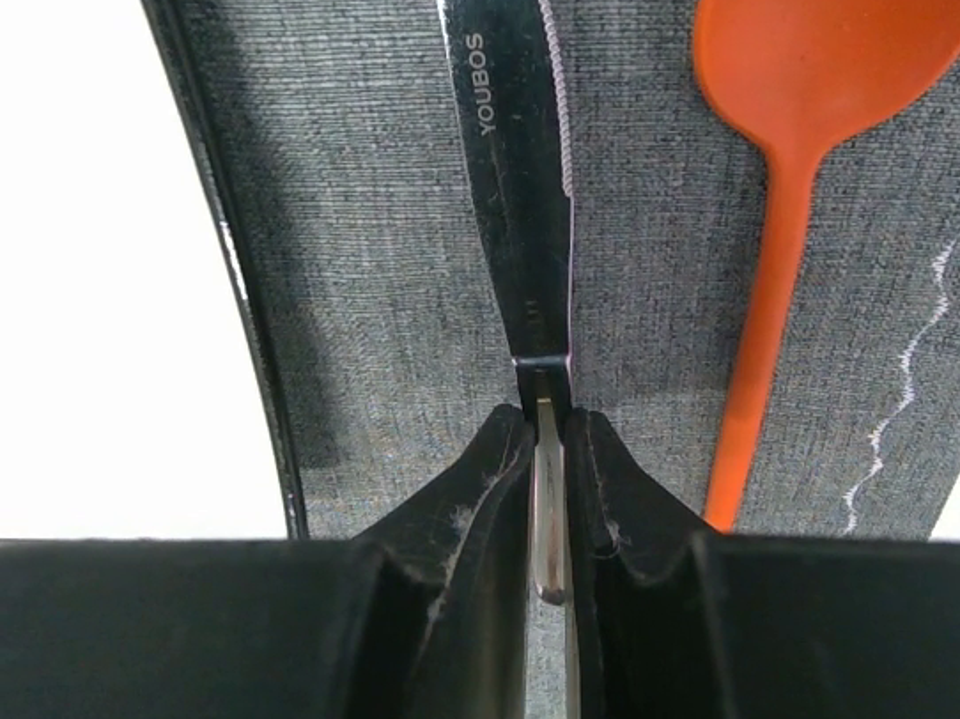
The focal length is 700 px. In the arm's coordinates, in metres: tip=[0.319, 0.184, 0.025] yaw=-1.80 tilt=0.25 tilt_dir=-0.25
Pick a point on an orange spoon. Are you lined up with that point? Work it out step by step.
Orange spoon: pixel (833, 41)
Where the gripper would land: (550, 402)
Error right in the picture ≈ 0.042 m
Error up in the picture ≈ 0.078 m
Picture right, in the arm's axes = (cos(yaw), sin(yaw)) = (cos(-1.80), sin(-1.80)) = (-0.227, -0.974)
Picture up, in the arm's axes = (-sin(yaw), cos(yaw)) = (0.974, -0.227)
Move = error right * picture right + error up * picture up = 0.042 * (-0.227, -0.974) + 0.078 * (0.974, -0.227) = (0.066, -0.059) m
Target = tip + move = (0.319, 0.184) + (0.066, -0.059) = (0.385, 0.125) m
Distance to move = sqrt(0.066^2 + (-0.059)^2) = 0.089 m
Lined up (within 0.02 m)? 0.089 >= 0.02, so no
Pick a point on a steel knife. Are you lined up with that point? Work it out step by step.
Steel knife: pixel (514, 183)
Where the gripper would land: (550, 402)
Error right in the picture ≈ -0.005 m
Error up in the picture ≈ 0.058 m
Picture right, in the arm's axes = (cos(yaw), sin(yaw)) = (cos(-1.80), sin(-1.80)) = (-0.227, -0.974)
Picture up, in the arm's axes = (-sin(yaw), cos(yaw)) = (0.974, -0.227)
Move = error right * picture right + error up * picture up = -0.005 * (-0.227, -0.974) + 0.058 * (0.974, -0.227) = (0.058, -0.008) m
Target = tip + move = (0.319, 0.184) + (0.058, -0.008) = (0.377, 0.176) m
Distance to move = sqrt(0.058^2 + (-0.008)^2) = 0.059 m
Lined up (within 0.02 m)? 0.059 >= 0.02, so no
